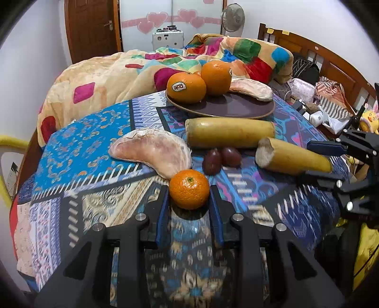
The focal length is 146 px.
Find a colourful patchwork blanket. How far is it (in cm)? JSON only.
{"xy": [147, 69], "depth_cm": 40.1}
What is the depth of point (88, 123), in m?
0.215
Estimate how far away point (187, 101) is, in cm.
21.1
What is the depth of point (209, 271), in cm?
8.3
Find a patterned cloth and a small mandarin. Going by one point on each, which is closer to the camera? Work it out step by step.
Patterned cloth: at (94, 147), depth ≈ 17.7 cm
Small mandarin: at (188, 188), depth ≈ 10.5 cm
Comparison: 10.5 < 17.7
Answer: small mandarin
